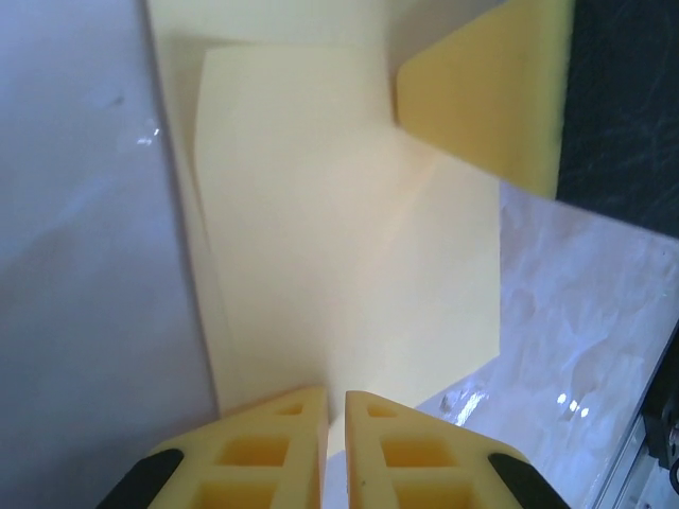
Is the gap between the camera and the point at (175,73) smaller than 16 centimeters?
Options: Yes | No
Yes
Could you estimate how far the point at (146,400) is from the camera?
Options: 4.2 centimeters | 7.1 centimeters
7.1 centimeters
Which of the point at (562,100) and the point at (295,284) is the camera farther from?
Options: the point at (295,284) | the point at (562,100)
the point at (295,284)
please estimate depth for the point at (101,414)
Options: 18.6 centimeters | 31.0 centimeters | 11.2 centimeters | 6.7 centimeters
6.7 centimeters
